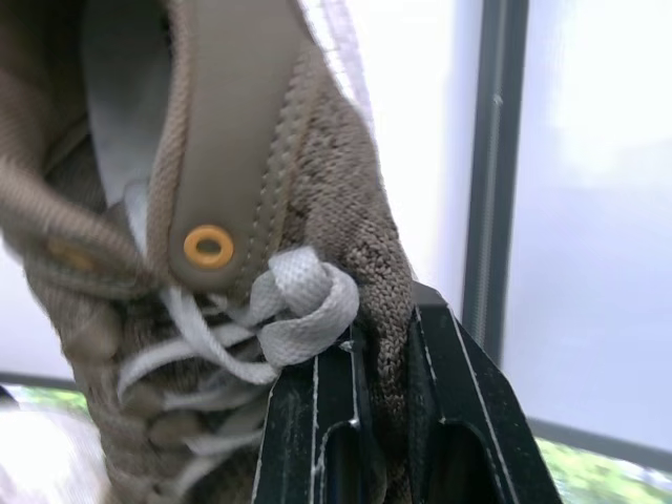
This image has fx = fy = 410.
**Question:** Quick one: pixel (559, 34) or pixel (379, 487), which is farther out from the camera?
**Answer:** pixel (559, 34)

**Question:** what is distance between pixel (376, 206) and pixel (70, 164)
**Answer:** roughly 2.6 inches

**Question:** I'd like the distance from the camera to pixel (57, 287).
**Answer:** roughly 3.0 inches

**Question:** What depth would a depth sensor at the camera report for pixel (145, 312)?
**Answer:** roughly 3.1 inches

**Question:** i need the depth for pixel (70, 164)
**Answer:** roughly 3.4 inches

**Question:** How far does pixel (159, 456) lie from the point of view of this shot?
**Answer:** roughly 3.6 inches

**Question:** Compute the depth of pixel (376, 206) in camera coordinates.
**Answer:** roughly 3.0 inches

